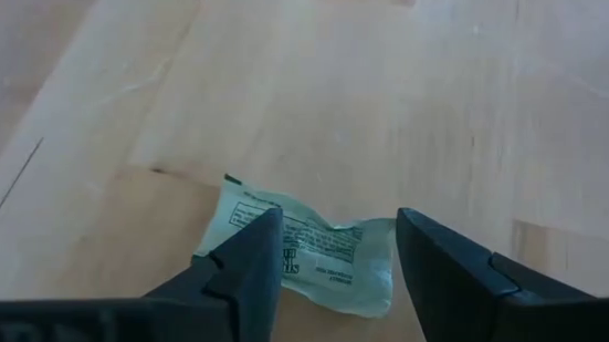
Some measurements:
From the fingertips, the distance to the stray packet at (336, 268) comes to 13 millimeters.
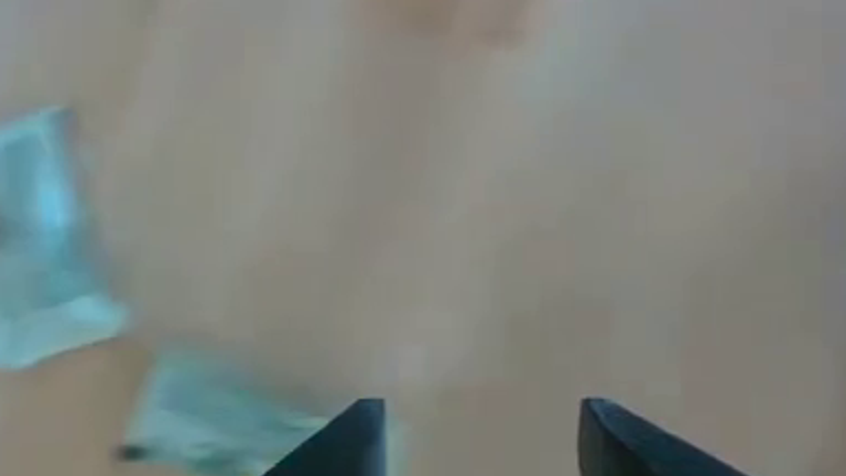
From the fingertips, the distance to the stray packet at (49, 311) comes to 111 millimeters.
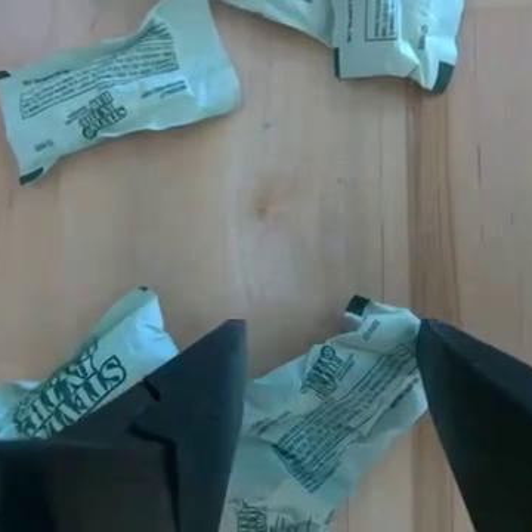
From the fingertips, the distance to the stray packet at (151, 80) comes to 77 millimeters.
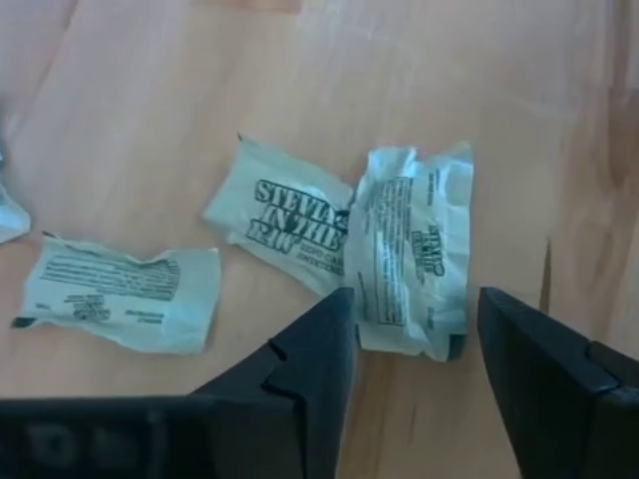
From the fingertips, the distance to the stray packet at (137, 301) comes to 77 millimeters.
